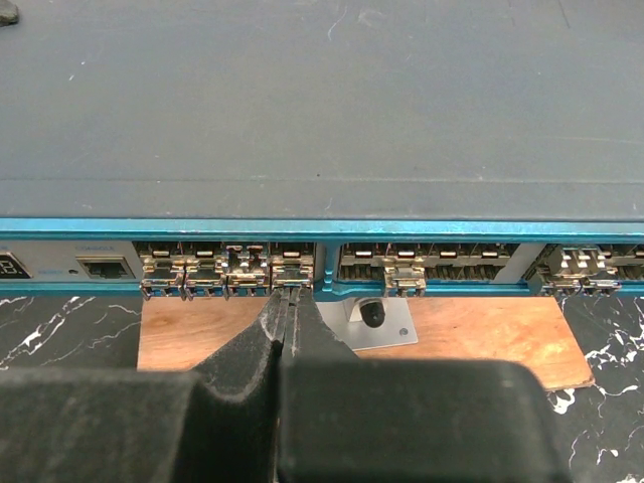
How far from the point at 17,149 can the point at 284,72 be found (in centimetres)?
9.9

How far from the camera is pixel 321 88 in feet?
0.557

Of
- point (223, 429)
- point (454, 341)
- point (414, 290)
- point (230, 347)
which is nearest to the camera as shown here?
point (223, 429)

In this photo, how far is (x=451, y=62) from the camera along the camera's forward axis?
18.4 centimetres

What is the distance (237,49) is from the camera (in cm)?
18.5

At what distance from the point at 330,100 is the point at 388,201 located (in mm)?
54

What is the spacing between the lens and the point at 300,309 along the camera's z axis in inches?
4.61

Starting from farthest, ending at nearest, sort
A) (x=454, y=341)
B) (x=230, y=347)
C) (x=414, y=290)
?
(x=454, y=341)
(x=414, y=290)
(x=230, y=347)

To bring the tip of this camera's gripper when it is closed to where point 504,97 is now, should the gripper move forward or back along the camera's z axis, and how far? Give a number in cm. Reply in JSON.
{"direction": "forward", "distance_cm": 2.2}

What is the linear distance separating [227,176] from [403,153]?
5.9cm

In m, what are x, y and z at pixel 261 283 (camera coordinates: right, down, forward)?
(-0.020, 0.014, 0.143)

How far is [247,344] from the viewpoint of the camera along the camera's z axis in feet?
0.301

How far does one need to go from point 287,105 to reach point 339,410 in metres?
0.146

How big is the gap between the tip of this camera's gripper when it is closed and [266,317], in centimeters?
3.7

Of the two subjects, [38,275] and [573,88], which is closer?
[38,275]

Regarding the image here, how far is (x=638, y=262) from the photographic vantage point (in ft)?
0.499

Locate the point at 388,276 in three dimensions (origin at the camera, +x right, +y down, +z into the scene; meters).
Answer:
(0.022, 0.012, 0.147)

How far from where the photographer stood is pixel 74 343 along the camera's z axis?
1.371 feet

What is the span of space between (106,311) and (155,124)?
0.349m

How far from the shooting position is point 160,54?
0.590 feet

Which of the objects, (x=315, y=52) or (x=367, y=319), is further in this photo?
(x=367, y=319)

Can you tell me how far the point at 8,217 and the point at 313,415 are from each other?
5.20 inches

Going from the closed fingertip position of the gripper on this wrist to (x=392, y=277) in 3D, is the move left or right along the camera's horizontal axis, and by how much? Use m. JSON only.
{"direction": "right", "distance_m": 0.035}

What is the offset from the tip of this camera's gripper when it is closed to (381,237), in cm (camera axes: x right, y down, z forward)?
(2.9, -2.0, -1.8)

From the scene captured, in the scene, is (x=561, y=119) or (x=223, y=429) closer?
(x=223, y=429)

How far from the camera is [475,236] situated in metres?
0.132

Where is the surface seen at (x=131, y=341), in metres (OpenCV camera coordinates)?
(-0.188, 0.099, 0.423)
